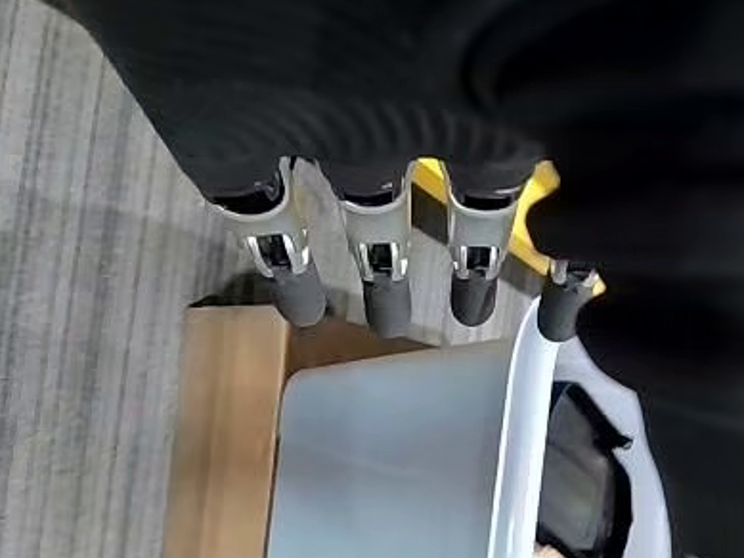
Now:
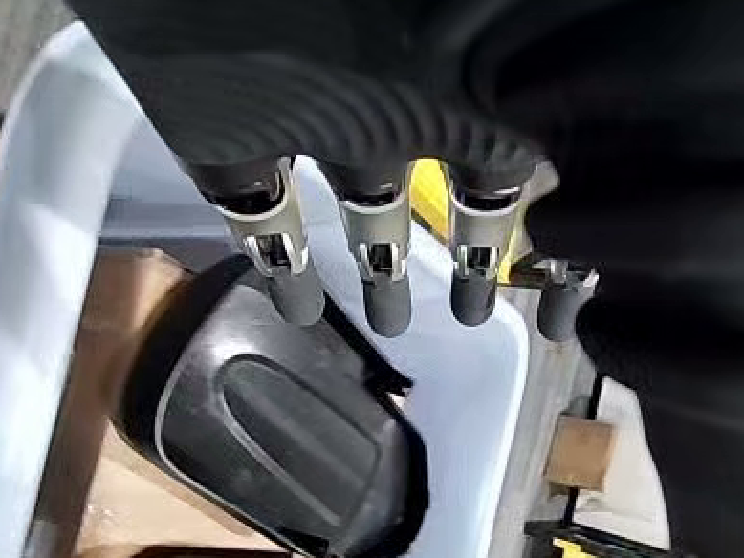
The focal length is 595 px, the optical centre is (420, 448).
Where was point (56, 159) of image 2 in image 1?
[530, 381]
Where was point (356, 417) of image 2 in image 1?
[584, 463]
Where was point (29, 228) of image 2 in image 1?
[523, 415]
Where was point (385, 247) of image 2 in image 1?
on the gripper
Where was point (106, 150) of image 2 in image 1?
[546, 370]
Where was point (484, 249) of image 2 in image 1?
on the gripper
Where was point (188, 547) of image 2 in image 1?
out of view
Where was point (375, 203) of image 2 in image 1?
on the gripper
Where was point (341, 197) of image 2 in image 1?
on the gripper
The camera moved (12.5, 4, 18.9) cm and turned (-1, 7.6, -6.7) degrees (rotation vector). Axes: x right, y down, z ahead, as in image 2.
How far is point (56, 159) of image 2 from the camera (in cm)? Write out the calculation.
Same point in image 1: (530, 381)
Lens distortion: small
Without the rotation = (530, 381) rotated by (1, -7.6, 6.7) degrees = (458, 380)
Disparity in x = 458 - 56 = 402 px
Pixels from centre = 458 - 420 = 38 px
Depth = (focal length * move right - pixels from centre * move ahead) / disparity = (595 * 12.5 - 38 * 18.9) / 402 = (7437.5 - 718.2) / 402 = 6719.3 / 402 = 16.7 cm
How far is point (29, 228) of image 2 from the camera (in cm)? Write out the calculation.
Same point in image 1: (523, 415)
Lens distortion: small
Without the rotation = (523, 415) rotated by (1, -7.6, 6.7) degrees = (447, 413)
Disparity in x = 447 - 29 = 418 px
Pixels from centre = 447 - 420 = 27 px
Depth = (focal length * move right - pixels from centre * move ahead) / disparity = (595 * 12.5 - 27 * 18.9) / 418 = (7437.5 - 510.3) / 418 = 6927.2 / 418 = 16.6 cm
